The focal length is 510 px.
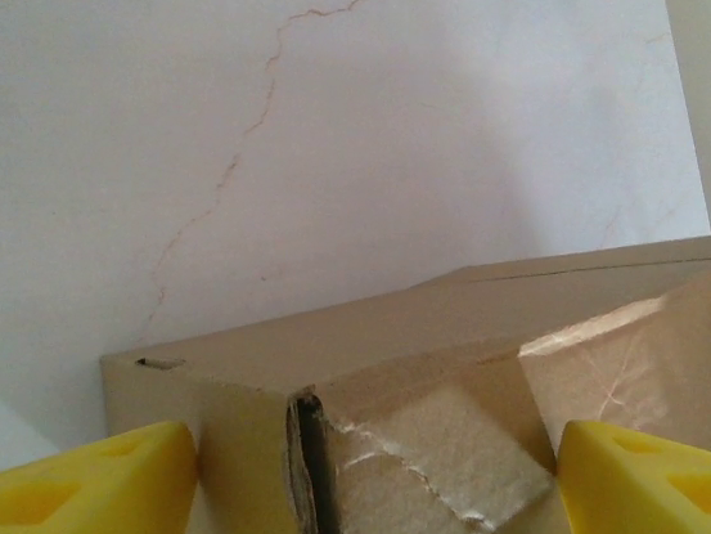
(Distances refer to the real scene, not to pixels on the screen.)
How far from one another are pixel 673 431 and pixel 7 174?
21.6 cm

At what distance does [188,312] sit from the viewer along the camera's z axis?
8.05 inches

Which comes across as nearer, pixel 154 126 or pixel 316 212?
pixel 154 126

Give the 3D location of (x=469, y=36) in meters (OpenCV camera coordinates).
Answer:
(0.074, -0.149, 0.322)

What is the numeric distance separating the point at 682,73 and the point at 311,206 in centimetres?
55.2

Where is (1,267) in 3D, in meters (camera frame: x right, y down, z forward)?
(-0.118, 0.000, 0.171)

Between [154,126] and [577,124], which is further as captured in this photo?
[577,124]

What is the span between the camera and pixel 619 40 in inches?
17.36

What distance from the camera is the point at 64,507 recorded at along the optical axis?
2.58 inches

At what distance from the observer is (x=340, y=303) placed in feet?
0.805

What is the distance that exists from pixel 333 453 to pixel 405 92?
25.2cm

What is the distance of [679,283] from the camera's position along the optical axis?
5.05 inches

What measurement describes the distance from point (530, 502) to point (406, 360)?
35 mm

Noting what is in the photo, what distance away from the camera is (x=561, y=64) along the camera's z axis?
1.251ft

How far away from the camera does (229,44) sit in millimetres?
225

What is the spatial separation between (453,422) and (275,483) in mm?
28

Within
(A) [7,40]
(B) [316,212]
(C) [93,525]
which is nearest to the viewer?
(C) [93,525]

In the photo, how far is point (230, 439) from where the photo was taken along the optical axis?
0.086m

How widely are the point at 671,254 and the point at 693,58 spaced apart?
532 mm

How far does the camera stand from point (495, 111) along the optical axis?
1.079ft

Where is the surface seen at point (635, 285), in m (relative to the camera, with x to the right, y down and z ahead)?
(0.075, 0.005, 0.133)

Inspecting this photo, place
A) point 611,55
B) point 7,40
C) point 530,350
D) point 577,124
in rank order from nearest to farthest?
point 530,350
point 7,40
point 577,124
point 611,55

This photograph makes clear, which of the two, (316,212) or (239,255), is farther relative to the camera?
(316,212)
